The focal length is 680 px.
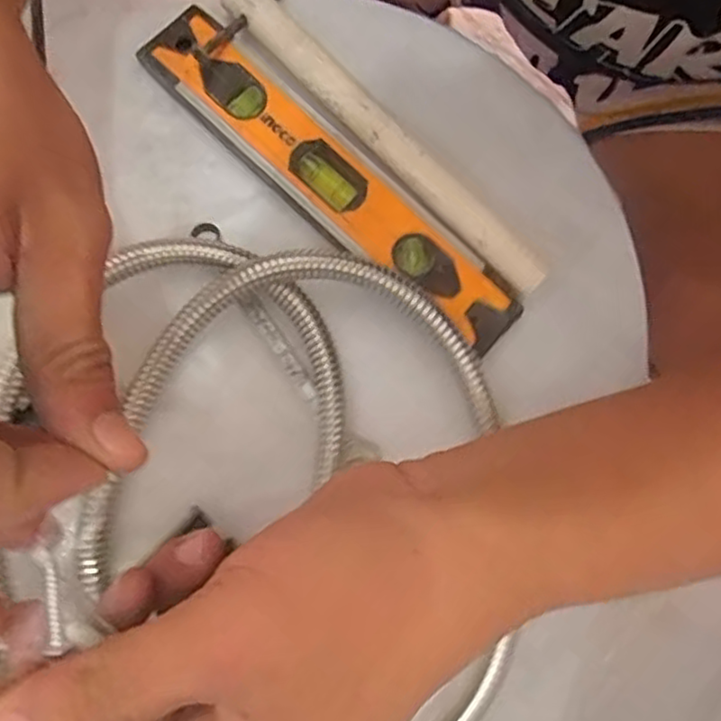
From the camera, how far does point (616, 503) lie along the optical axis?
7.44 inches

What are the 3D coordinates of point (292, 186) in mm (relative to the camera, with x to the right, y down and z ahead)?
(-32, -82, 316)

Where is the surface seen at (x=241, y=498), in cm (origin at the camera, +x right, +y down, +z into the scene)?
(-5.2, 6.0, 29.4)

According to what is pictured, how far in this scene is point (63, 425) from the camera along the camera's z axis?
169mm

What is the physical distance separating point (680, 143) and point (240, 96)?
0.308 m

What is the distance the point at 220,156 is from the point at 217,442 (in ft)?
0.461

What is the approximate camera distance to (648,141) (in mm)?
469

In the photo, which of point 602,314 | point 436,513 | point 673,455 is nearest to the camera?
point 436,513

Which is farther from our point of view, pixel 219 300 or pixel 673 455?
pixel 219 300

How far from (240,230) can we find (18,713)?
22.4cm

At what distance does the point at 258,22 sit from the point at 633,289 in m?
0.225

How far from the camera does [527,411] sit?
328mm

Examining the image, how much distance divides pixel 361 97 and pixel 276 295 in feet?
0.341

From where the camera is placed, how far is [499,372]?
13.15 inches

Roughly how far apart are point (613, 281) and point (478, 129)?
0.102m

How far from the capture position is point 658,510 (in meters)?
0.195

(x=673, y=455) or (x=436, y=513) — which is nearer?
(x=436, y=513)

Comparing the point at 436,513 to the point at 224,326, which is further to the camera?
the point at 224,326

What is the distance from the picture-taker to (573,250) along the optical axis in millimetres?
343

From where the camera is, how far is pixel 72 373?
17.3cm

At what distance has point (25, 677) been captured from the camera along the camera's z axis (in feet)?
0.533

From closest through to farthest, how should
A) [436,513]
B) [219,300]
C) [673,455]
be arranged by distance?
[436,513], [673,455], [219,300]

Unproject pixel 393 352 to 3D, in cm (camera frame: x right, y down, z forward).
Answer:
(1.6, -0.4, 32.3)
